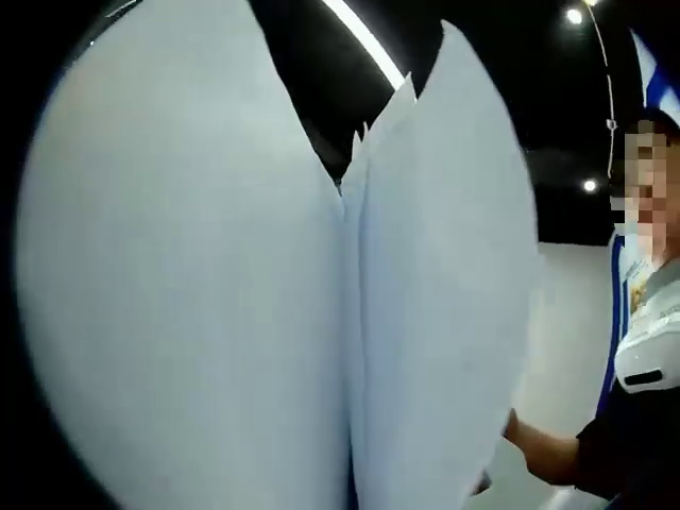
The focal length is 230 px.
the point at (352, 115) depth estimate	211cm
